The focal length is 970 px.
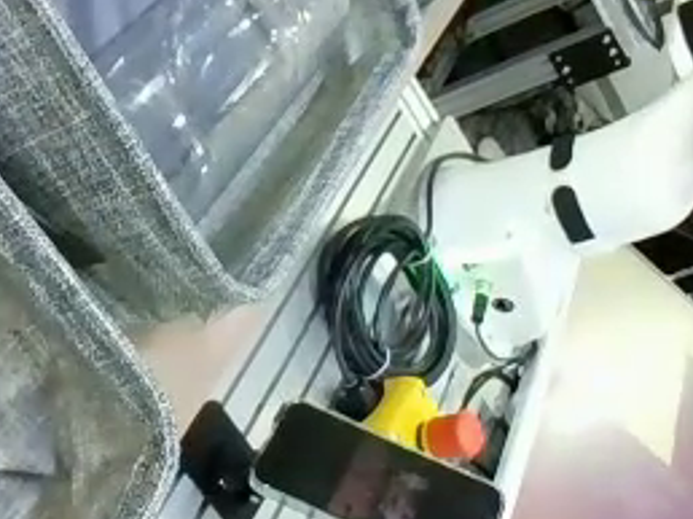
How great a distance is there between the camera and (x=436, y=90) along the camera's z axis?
2227 mm

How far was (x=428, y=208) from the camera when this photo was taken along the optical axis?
37.16 inches

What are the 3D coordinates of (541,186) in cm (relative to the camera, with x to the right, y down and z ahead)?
(17.9, -6.7, 88.2)

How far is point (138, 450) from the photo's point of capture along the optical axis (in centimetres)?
34.9

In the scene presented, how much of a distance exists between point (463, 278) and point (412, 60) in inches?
15.81

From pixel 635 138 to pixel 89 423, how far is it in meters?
0.62

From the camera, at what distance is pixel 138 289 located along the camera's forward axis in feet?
1.30

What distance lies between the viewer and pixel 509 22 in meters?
2.44

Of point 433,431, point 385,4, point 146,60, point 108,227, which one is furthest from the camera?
point 433,431

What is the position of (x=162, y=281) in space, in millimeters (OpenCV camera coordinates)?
(-73, 8, 383)

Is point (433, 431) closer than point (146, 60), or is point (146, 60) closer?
point (146, 60)

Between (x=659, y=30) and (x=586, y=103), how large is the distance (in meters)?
0.37

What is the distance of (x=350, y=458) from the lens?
0.62 meters

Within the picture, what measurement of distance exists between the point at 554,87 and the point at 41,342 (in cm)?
181.3

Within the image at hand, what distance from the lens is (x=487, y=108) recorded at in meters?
2.15

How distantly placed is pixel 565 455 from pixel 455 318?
18.9 centimetres

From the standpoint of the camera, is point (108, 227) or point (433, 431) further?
point (433, 431)

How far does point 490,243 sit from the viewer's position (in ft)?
2.97

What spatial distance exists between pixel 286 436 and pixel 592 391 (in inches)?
19.97

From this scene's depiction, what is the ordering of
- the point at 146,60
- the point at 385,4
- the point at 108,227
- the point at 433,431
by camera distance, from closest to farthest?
the point at 108,227, the point at 146,60, the point at 385,4, the point at 433,431

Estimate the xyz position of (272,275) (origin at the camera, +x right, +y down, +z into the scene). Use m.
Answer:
(-0.031, 0.007, 0.404)

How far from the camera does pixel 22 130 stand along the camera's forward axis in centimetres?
34.3
